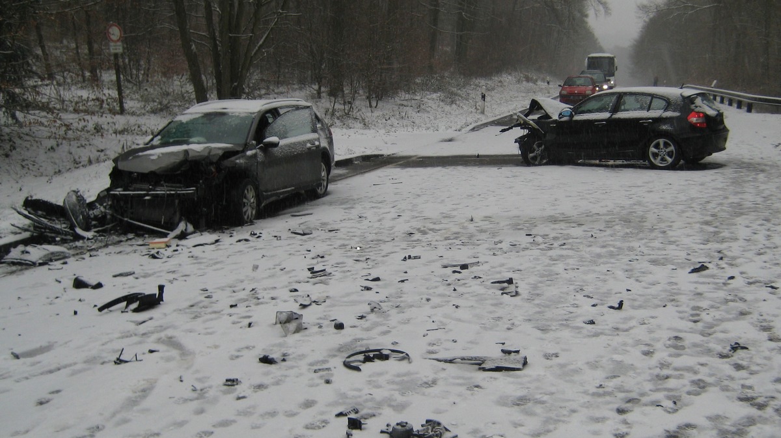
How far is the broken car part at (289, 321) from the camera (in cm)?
521.5
